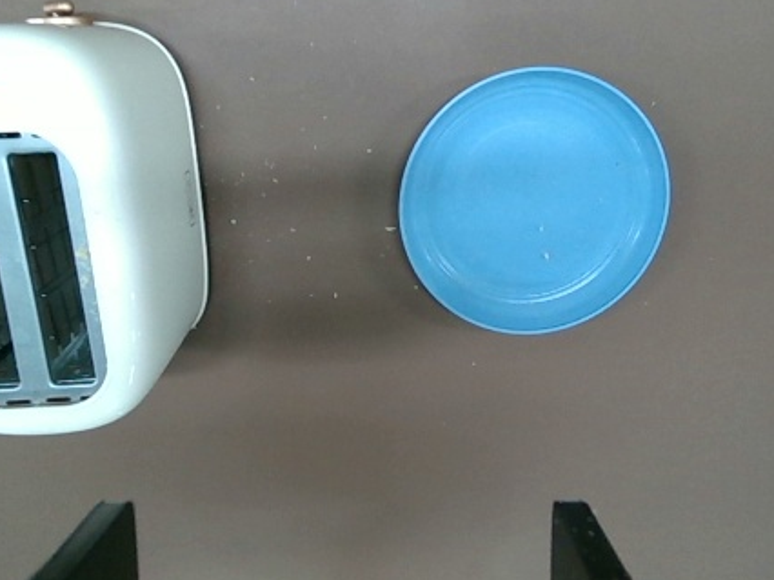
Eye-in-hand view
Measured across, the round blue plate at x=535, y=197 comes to 199 mm.
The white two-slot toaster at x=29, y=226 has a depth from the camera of 372 mm.
